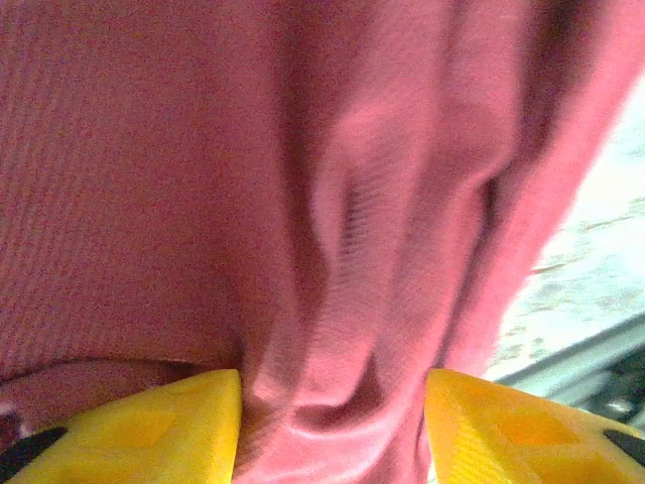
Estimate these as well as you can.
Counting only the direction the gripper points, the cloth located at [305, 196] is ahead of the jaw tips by 0.014 m.
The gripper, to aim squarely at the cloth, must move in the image up.
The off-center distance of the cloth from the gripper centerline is 0.006 m to the left.
